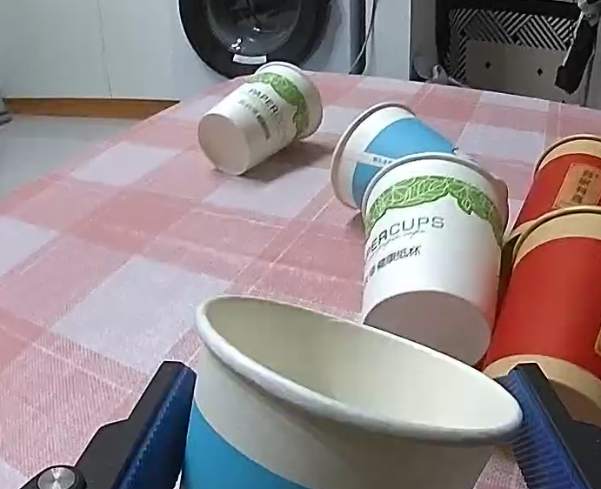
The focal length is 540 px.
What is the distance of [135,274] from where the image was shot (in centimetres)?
30.6

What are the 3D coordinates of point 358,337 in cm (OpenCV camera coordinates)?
(1.4, 2.2, 12.5)

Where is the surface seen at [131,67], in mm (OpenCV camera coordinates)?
(-631, -646, 1825)

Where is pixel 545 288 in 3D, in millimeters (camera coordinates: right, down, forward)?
(89, 16, 179)

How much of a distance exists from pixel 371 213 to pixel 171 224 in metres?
0.159

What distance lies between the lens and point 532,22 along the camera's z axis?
166.7cm

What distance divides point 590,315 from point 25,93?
2491 mm

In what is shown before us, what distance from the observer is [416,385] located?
11.6 centimetres

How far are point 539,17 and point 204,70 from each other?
1186 mm

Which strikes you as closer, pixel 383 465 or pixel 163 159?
pixel 383 465

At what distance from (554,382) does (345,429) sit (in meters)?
0.104

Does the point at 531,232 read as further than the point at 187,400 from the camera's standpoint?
Yes

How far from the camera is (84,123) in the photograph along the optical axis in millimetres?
2000

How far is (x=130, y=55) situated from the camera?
1.799 metres

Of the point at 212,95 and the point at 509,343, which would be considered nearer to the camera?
the point at 509,343

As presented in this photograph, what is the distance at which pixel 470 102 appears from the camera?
1.795 ft

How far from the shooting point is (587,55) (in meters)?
1.308

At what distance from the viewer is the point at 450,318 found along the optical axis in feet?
0.644

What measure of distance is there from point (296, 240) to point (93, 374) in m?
0.147

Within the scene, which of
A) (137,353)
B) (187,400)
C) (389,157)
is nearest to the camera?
(187,400)

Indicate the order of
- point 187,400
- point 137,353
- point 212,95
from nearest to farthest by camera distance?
1. point 187,400
2. point 137,353
3. point 212,95

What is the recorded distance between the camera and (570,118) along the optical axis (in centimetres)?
50.0

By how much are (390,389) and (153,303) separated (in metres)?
0.193
